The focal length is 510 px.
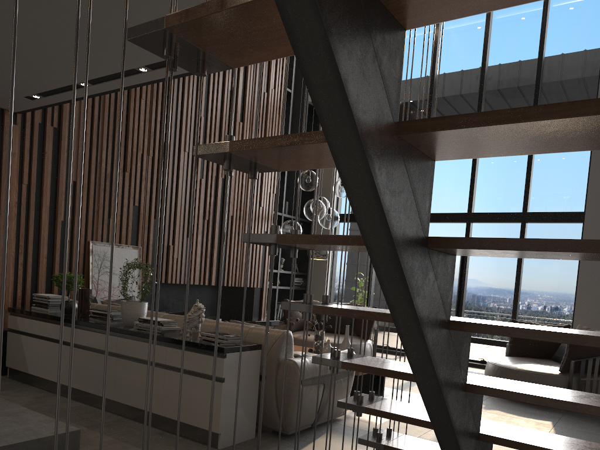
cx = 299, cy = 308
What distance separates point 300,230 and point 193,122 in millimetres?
2717

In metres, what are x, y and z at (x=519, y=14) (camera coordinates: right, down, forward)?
(3.49, -4.67, 8.15)

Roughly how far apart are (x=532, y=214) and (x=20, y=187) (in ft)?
23.0

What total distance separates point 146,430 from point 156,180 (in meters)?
3.95

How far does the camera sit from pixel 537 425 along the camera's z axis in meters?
4.82

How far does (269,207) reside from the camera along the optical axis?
8646 millimetres

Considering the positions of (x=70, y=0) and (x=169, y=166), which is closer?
(x=70, y=0)

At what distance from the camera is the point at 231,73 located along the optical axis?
763 cm

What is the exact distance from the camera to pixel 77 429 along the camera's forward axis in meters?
2.93

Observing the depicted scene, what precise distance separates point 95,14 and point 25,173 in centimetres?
282

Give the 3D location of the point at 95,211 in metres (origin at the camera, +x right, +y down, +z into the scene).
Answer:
(-2.39, -1.13, 5.99)

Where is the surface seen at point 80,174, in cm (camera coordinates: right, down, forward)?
(-49, -30, 115)

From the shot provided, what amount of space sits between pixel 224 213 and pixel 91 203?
5.06 m

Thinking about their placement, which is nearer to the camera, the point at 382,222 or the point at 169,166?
the point at 382,222

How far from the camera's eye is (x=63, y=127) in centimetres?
555

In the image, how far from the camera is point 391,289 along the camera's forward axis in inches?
50.5

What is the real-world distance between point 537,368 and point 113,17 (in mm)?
5303

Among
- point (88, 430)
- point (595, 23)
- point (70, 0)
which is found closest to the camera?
point (70, 0)

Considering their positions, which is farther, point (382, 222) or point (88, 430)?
point (88, 430)

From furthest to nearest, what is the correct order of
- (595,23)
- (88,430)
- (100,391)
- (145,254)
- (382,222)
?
(595,23) > (145,254) > (100,391) > (88,430) > (382,222)

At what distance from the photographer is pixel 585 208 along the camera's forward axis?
755 cm

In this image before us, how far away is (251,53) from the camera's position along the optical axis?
50.0 inches

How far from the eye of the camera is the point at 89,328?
4.29 metres
